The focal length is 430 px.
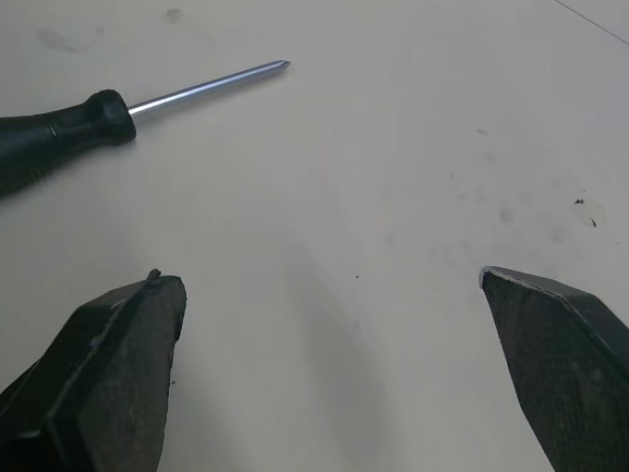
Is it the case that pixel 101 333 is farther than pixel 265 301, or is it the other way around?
pixel 265 301

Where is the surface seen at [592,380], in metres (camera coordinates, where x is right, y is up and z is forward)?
(0.041, -0.021, 0.063)

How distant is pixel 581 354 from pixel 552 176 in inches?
6.50

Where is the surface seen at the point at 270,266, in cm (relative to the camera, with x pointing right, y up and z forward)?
(-1.6, -1.1, 15.7)

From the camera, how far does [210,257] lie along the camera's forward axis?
0.502 ft

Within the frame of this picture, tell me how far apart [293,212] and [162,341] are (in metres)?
0.09

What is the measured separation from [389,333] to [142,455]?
0.341 ft

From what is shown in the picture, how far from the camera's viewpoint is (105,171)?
15.8cm

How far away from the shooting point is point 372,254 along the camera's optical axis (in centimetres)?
16.8

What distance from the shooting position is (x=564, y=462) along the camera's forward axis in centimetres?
6.9

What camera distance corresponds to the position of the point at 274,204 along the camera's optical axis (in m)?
0.17

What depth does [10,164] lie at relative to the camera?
0.14 meters

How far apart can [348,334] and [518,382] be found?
7.5 centimetres

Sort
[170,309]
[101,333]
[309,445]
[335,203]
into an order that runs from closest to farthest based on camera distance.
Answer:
[101,333] < [170,309] < [309,445] < [335,203]

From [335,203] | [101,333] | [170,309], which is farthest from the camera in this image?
[335,203]

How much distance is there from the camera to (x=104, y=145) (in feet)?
0.53

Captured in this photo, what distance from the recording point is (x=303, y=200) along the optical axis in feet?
0.56

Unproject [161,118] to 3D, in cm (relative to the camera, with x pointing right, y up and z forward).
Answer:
(-6.1, 4.7, 17.0)

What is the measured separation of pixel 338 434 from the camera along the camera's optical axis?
0.14 meters

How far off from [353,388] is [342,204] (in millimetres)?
70

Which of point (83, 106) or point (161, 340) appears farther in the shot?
point (83, 106)

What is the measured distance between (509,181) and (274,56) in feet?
0.40
